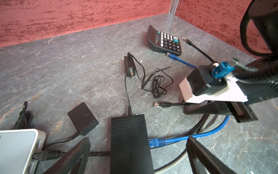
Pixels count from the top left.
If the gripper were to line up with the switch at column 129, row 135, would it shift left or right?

left

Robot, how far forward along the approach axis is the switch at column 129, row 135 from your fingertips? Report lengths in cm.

approximately 5.8 cm

